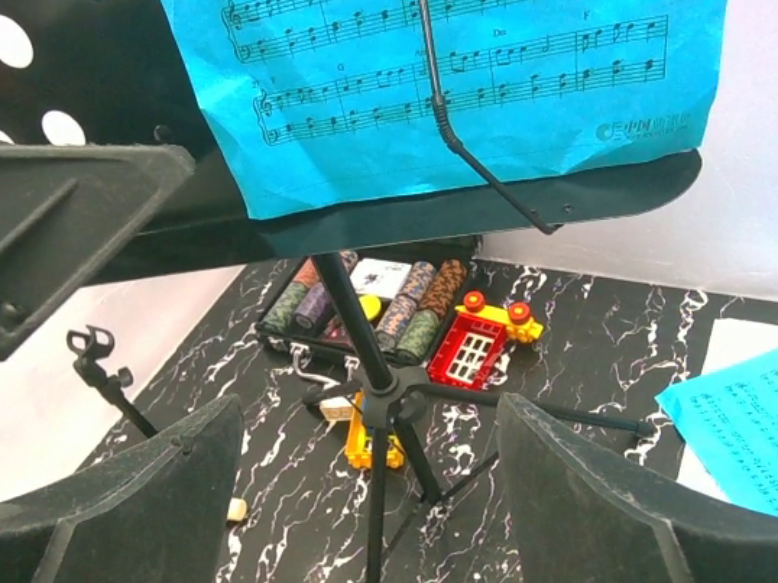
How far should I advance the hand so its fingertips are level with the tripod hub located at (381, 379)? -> 18.6 centimeters along the approach axis.
